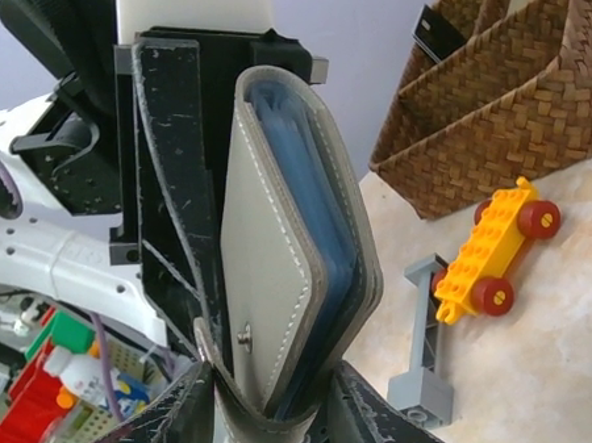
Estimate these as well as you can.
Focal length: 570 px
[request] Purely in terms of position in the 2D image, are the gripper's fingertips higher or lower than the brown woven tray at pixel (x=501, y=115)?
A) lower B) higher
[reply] A
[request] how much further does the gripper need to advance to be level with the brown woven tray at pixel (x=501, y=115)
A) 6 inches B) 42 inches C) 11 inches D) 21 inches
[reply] C
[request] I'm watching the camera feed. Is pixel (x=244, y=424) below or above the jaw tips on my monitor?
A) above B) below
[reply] B
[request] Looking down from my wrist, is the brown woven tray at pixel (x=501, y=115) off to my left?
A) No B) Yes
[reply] A
